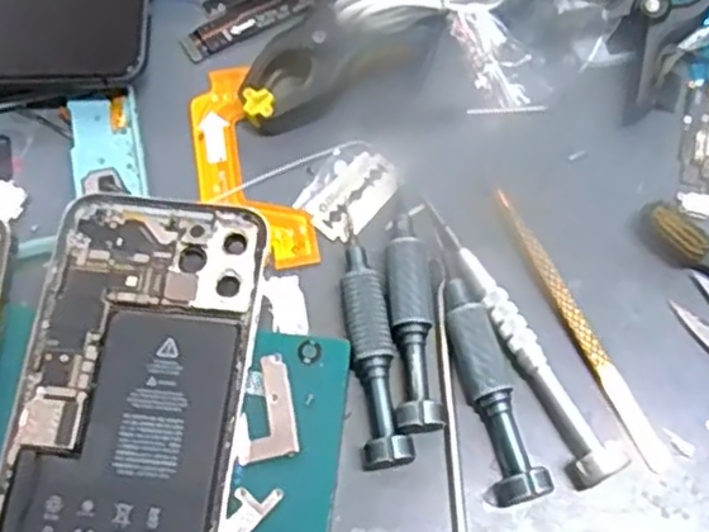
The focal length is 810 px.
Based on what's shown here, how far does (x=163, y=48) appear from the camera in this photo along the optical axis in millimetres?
362

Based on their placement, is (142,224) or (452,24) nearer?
(142,224)

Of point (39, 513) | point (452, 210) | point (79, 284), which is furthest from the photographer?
point (452, 210)

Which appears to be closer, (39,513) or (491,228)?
(39,513)

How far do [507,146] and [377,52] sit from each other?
68mm

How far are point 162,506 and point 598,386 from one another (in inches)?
6.41

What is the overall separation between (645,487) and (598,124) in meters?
0.151

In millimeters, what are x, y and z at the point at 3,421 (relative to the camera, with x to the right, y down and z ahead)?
(-122, 54, 288)

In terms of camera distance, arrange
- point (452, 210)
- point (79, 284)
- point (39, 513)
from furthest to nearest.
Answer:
point (452, 210) → point (79, 284) → point (39, 513)

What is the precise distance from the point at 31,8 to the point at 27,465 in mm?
359

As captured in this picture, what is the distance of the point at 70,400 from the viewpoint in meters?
0.287

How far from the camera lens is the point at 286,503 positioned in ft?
0.913

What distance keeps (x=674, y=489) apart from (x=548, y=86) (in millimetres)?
172

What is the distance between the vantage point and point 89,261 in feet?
1.004

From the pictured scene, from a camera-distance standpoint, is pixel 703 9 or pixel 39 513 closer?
pixel 39 513

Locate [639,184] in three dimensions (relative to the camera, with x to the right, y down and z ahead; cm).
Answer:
(11.9, -3.4, 33.6)

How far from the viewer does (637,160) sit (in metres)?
0.340

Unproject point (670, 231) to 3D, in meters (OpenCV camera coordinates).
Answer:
(0.124, -0.014, 0.314)

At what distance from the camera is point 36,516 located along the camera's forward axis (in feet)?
0.902

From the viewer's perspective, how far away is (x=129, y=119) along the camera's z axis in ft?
1.139

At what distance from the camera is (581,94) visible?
349 mm

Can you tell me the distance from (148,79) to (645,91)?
21.2 cm

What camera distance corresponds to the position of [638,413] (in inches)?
11.84
